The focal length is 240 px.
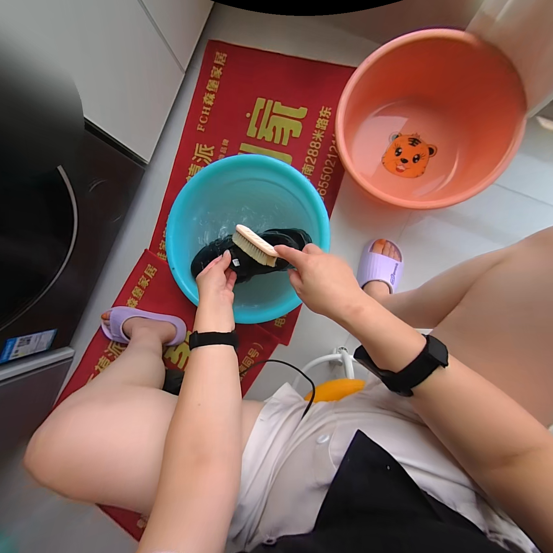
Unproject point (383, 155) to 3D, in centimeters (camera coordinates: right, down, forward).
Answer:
(28.2, -31.9, 62.3)

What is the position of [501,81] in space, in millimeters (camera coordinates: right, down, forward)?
(458, -396, 481)

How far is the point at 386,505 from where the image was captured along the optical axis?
0.804 ft

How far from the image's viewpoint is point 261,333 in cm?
66.7

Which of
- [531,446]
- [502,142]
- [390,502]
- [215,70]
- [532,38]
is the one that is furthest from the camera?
[215,70]

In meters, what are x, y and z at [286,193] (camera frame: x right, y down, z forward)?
(0.025, -0.199, 0.564)

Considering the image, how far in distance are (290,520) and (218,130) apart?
33.52 inches

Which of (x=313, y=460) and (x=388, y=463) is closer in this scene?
(x=388, y=463)

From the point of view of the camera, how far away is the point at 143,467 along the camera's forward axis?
0.283 m

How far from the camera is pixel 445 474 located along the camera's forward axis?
10.26 inches

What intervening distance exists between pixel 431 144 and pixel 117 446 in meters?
0.879

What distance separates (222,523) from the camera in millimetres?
233

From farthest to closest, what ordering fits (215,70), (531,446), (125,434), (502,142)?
(215,70) > (502,142) > (125,434) > (531,446)

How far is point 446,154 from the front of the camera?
0.598 metres

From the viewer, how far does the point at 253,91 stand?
679 millimetres

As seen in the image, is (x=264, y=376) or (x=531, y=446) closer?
(x=531, y=446)

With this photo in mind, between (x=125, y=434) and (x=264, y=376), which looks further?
(x=264, y=376)

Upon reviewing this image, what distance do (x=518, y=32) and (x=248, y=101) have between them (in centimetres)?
57.8

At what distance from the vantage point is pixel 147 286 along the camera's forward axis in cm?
72.3

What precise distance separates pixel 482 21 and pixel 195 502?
896mm

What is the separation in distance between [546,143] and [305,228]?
1.509 meters

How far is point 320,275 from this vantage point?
0.306 metres

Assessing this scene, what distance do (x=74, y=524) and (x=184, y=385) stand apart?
3.638 feet
